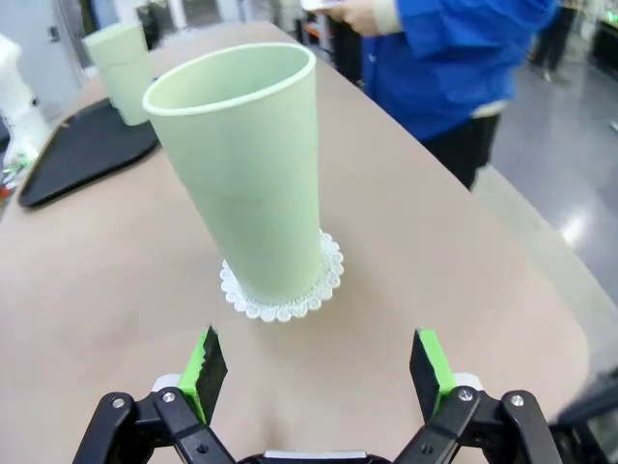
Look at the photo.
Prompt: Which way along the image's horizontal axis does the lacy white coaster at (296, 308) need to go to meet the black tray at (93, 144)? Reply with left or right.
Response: left

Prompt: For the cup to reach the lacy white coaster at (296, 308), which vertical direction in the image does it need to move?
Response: down

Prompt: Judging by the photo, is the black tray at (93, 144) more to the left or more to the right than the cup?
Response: left

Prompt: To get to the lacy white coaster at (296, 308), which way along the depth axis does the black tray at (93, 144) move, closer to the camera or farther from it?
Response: closer

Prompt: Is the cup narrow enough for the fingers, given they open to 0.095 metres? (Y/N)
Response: Y

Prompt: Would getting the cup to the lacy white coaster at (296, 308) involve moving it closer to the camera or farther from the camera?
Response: farther

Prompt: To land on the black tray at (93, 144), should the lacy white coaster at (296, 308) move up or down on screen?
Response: up

